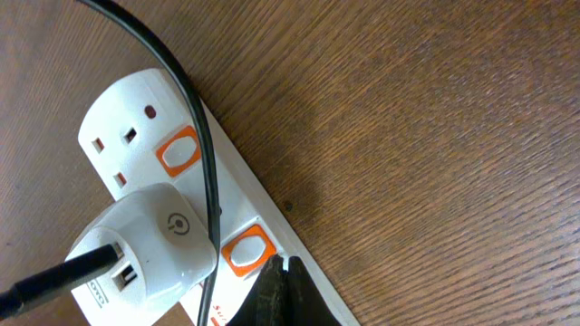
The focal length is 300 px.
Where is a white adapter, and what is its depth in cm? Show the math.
Location: (149, 222)
Opposite edges: (99, 217), (174, 303)
Apparent span = sqrt((174 - 99)^2 + (303 - 217)^2) = 114 px
Physical span ≈ 4.3 cm
Depth = focal length * physical span / apparent span = 300 * 4.3 / 114 = 11.3 cm
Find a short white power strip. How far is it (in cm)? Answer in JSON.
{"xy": [138, 136], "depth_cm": 13.9}
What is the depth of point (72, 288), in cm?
9.6
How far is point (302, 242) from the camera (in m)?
0.14
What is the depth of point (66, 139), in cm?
20.4
